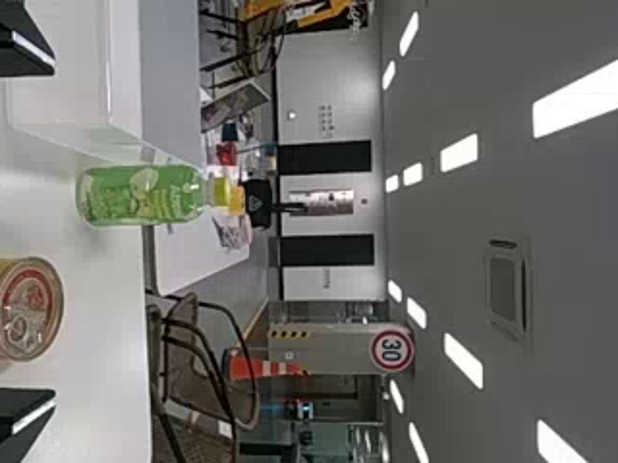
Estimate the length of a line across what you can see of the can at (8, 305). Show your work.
Physical size ≈ 6.9 cm
Opposite edges: (8, 259), (8, 359)
Size in the image = 359 − 259 = 100 px
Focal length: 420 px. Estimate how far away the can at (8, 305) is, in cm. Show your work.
Distance = focal length × physical size ÷ size in the image = 420 × 6.9 ÷ 100 = 29.0 cm
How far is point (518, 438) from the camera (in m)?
3.141
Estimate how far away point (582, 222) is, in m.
2.499
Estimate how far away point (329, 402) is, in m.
7.179
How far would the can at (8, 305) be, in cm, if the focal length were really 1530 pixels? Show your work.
Distance = focal length × physical size ÷ size in the image = 1530 × 6.9 ÷ 100 = 105.6 cm
